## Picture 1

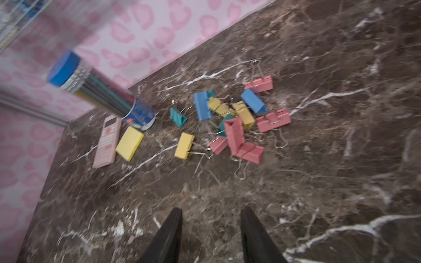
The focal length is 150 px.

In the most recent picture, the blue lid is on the left.
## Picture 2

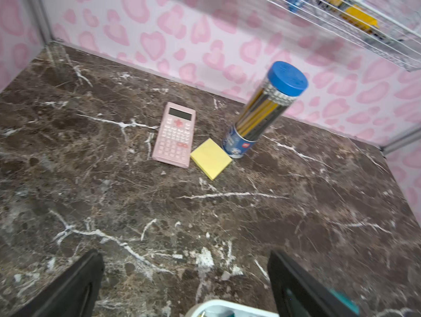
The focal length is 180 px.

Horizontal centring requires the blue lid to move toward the left.
